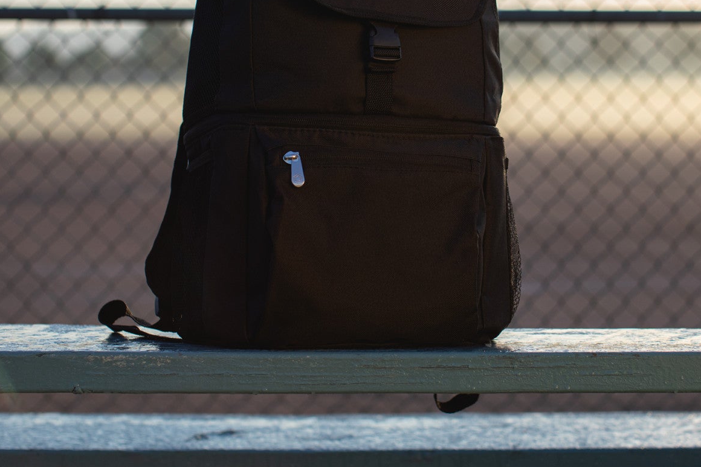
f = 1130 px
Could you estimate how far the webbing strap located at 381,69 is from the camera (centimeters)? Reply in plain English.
By my estimate, the webbing strap located at 381,69 is 109.7 cm from the camera.
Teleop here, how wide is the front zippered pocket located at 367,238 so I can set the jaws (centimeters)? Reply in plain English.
The estimated width of the front zippered pocket located at 367,238 is 22.7 cm.
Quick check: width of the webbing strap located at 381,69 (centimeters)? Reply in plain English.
The true width of the webbing strap located at 381,69 is 2.8 cm.
